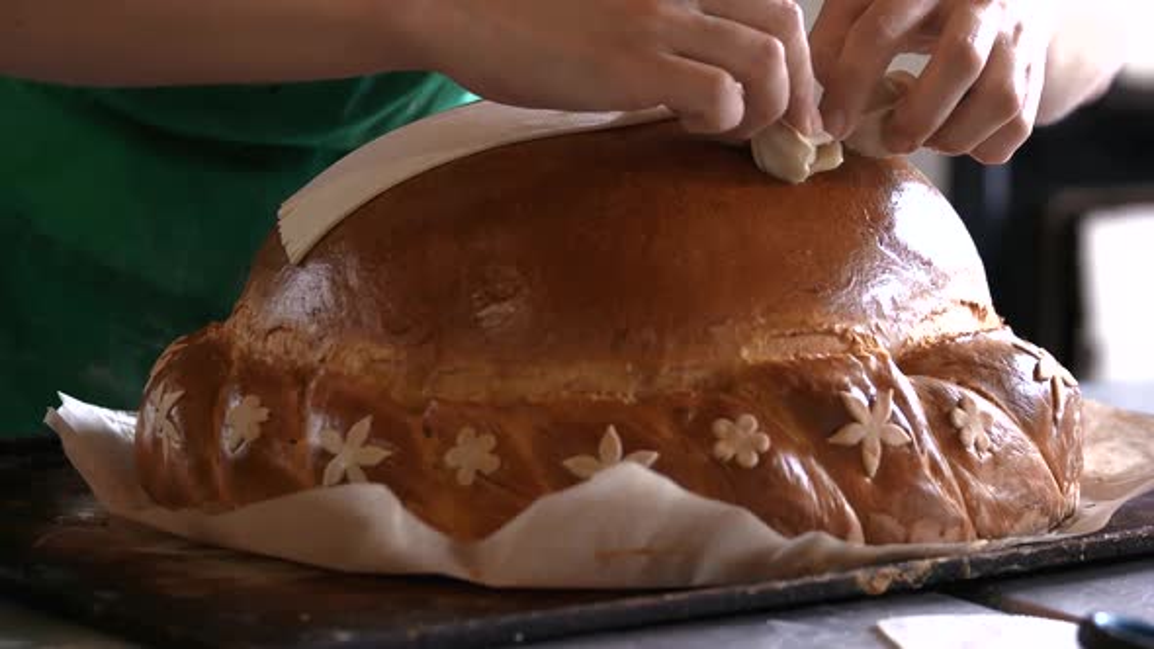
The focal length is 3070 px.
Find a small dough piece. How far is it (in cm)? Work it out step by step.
Pixel: (795, 153)
Edge pixels: (752, 147), (842, 159)
Size in the image = sqrt((842 - 752)^2 + (159 - 147)^2) = 91 px
Real size: about 3.9 cm
Distance = focal length * real size / size in the image = 3070 * 3.9 / 91 = 131.6 cm
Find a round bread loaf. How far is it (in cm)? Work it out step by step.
Pixel: (630, 348)
Edge pixels: (169, 348), (1076, 388)
Size in the image = sqrt((1076 - 169)^2 + (388 - 348)^2) = 908 px
Real size: about 38.4 cm
Distance = focal length * real size / size in the image = 3070 * 38.4 / 908 = 129.8 cm
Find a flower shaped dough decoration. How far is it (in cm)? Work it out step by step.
Pixel: (607, 456)
Edge pixels: (562, 464), (656, 452)
Size in the image = sqrt((656 - 562)^2 + (464 - 452)^2) = 95 px
Real size: about 3.9 cm
Distance = focal length * real size / size in the image = 3070 * 3.9 / 95 = 126.0 cm
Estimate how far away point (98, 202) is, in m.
1.651
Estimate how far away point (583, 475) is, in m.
1.249
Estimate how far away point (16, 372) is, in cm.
168.6
